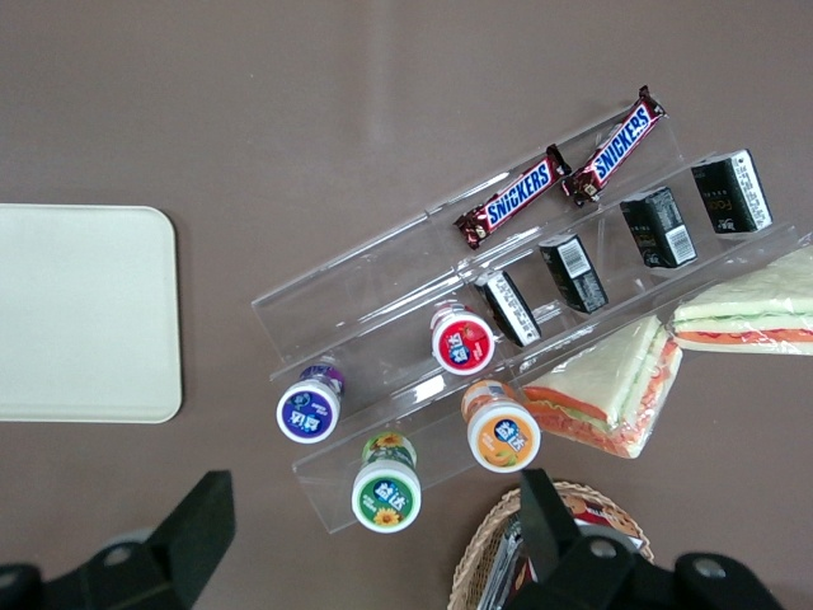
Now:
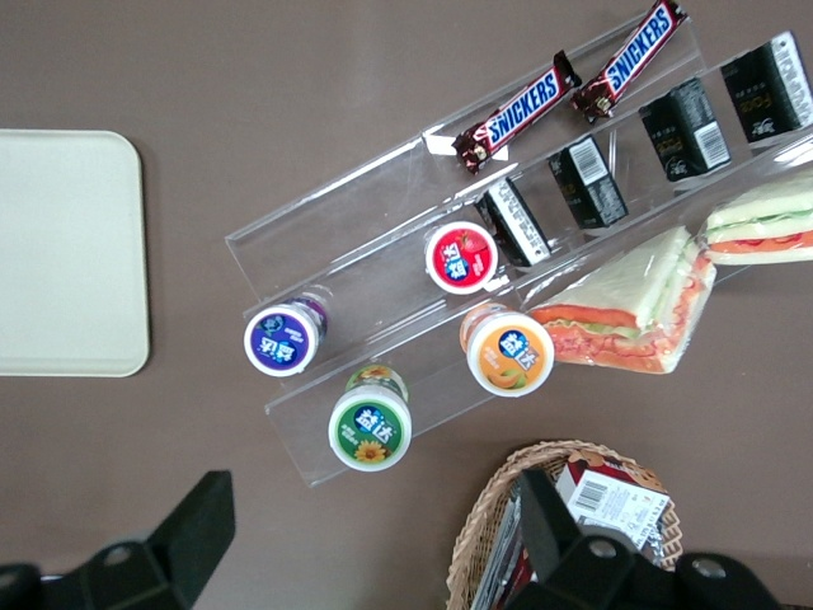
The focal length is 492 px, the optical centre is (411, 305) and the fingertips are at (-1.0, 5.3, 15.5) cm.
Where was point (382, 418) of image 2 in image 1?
[397, 489]
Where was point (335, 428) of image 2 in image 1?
[358, 498]
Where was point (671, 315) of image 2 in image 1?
[638, 407]
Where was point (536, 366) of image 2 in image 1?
[525, 448]
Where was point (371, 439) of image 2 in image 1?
[387, 506]
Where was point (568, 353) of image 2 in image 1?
[553, 427]
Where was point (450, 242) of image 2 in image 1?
[453, 332]
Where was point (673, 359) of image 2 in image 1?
[639, 444]
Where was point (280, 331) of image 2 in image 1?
[307, 405]
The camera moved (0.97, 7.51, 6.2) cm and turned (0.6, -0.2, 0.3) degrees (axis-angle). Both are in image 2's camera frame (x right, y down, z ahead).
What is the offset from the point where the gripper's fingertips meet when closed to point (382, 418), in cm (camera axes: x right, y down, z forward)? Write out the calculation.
In image 1: (397, 489)
Lens distortion: small
Without the rotation = (397, 489) rotated by (-0.6, 0.2, -0.3) degrees = (400, 495)
Shift in y = 495 - 418 = 77 px
Pixels from centre = 495 - 305 = 190 px
Depth = (focal length · move down - pixels from centre · move ahead) / shift = (492 · 7.51 - 190 · 6.2) / 77 = (3694.92 - 1178) / 77 = 2516.92 / 77 = 32.7 cm
Right of the camera = (x - centre x) · depth / focal length = (382 - 411) · 32.7 / 492 = -1.9 cm
Down from the camera = (y - centre y) · depth / focal length = (418 - 305) · 32.7 / 492 = 7.5 cm
Offset = (right, down, depth) - fingertips = (-1.9, 7.5, 32.7) - (-1.0, 5.3, 15.5) = (-0.9, 2.2, 17.2) cm
If I closed now, would that point be between the fingertips? no
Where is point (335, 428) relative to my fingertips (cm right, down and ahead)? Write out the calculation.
In image 1: (358, 498)
Lens distortion: small
Without the rotation = (358, 498) rotated by (-0.6, 0.2, -0.3) degrees = (361, 504)
Shift in y = 504 - 428 = 76 px
Pixels from centre = 504 - 305 = 199 px
Depth = (focal length · move down - pixels from centre · move ahead) / shift = (492 · 7.51 - 199 · 6.2) / 76 = (3694.92 - 1233.8) / 76 = 2461.12 / 76 = 32.4 cm
Right of the camera = (x - centre x) · depth / focal length = (335 - 411) · 32.4 / 492 = -5.0 cm
Down from the camera = (y - centre y) · depth / focal length = (428 - 305) · 32.4 / 492 = 8.1 cm
Offset = (right, down, depth) - fingertips = (-5.0, 8.1, 32.4) - (-1.0, 5.3, 15.5) = (-4.0, 2.8, 16.9) cm
If I closed now, would that point be between the fingertips? no
